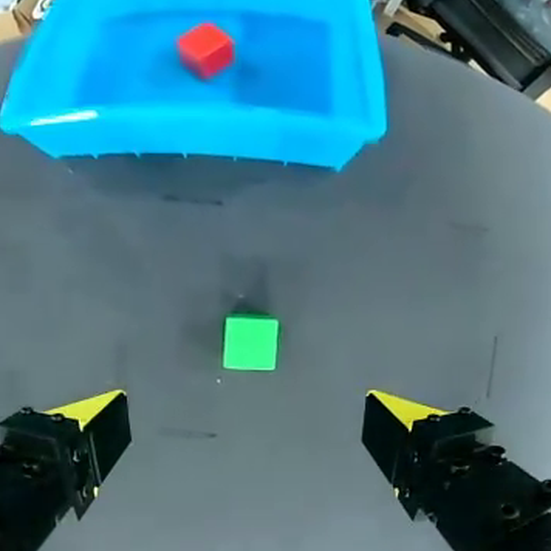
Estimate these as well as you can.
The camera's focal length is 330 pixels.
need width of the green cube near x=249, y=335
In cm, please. approx. 3.0 cm
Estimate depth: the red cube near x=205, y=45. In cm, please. approx. 17.7 cm
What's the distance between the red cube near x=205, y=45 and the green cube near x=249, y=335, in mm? approx. 192 mm
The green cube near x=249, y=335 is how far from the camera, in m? approx. 0.179 m
